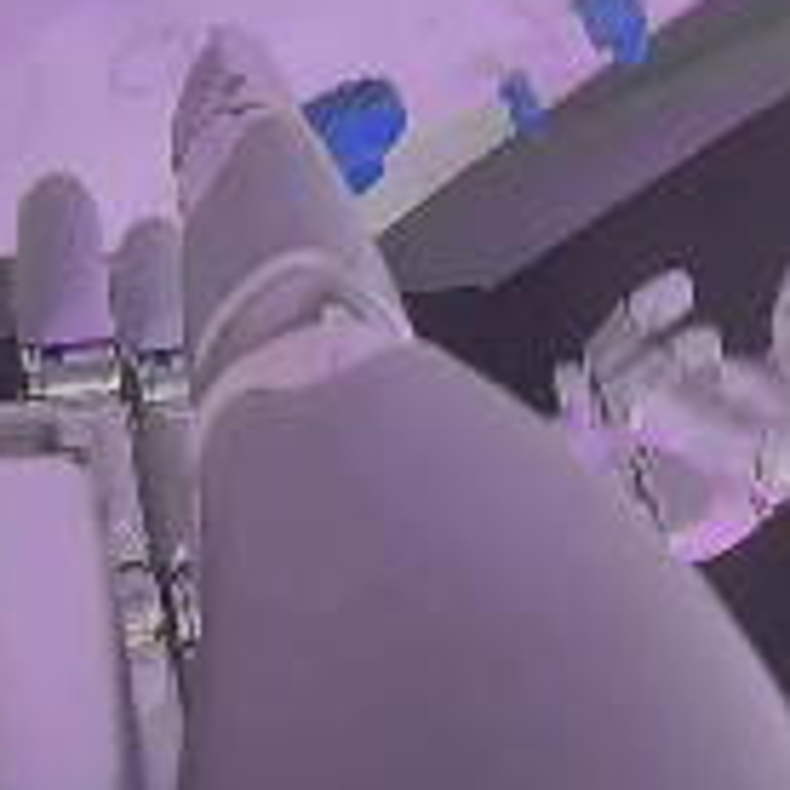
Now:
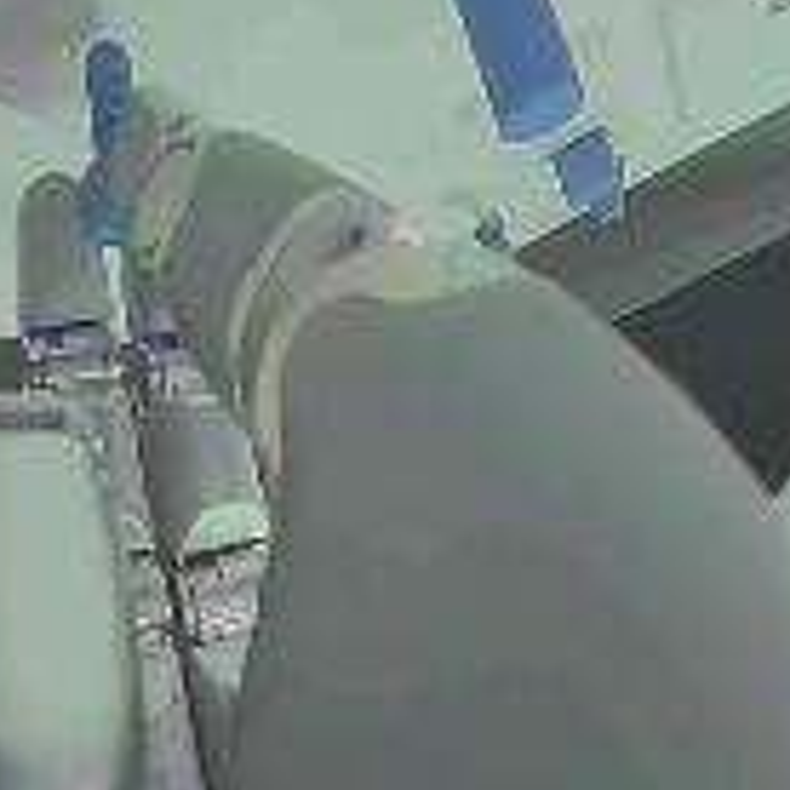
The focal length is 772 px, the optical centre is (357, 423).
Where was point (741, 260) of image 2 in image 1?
[758, 113]
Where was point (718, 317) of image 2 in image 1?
[740, 174]
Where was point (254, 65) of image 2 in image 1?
out of view
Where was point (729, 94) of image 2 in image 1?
out of view
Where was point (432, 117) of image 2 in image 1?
out of view
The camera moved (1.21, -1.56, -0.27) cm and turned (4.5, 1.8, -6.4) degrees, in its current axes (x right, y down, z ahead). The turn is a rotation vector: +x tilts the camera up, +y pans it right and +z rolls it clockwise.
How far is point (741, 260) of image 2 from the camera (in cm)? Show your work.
Match in image 1: (758, 113)
Lens distortion: too large to triangulate
Depth ≈ 70.9 cm
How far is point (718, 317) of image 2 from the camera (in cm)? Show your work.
Match in image 1: (740, 174)
Lens distortion: too large to triangulate
Depth ≈ 71.5 cm
